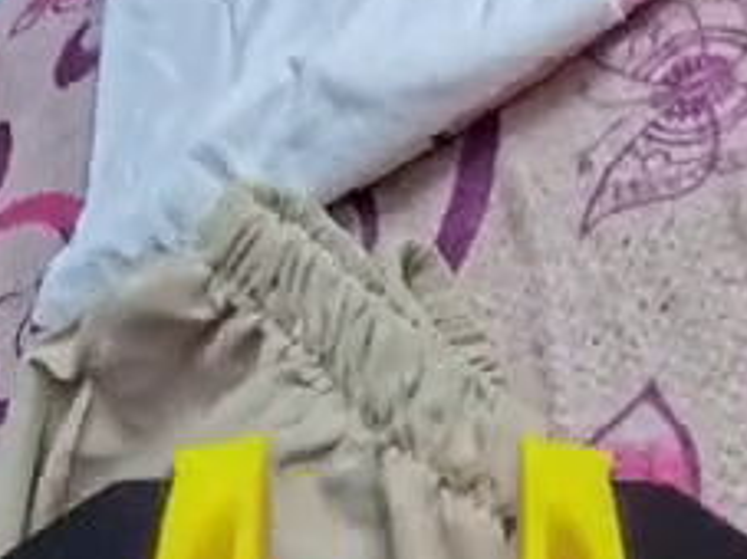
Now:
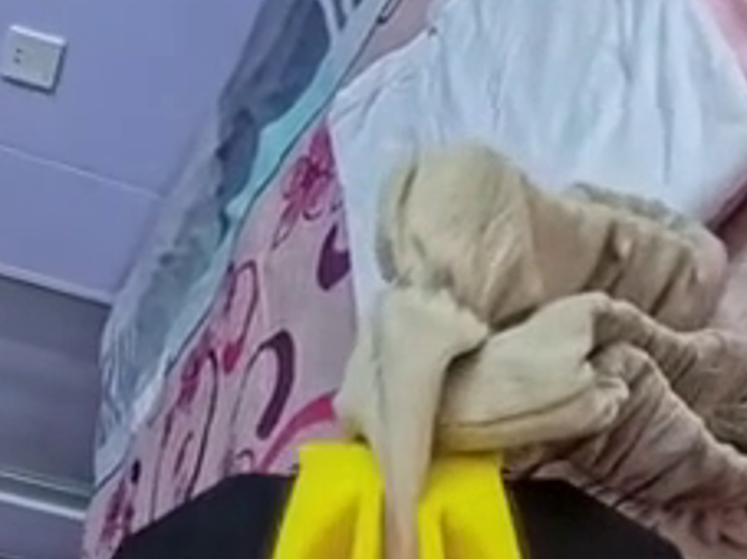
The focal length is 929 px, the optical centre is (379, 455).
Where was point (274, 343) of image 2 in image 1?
out of view
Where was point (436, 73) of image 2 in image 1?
out of view
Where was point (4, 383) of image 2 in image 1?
out of view
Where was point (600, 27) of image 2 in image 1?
out of view
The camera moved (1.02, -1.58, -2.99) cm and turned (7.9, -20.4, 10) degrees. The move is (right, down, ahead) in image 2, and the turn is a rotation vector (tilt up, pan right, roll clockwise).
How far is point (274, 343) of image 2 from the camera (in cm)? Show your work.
In image 1: out of view, so can't triangulate
Depth ≈ 64.9 cm
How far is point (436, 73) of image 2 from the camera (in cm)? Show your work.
In image 1: out of view, so can't triangulate
Depth ≈ 45.5 cm
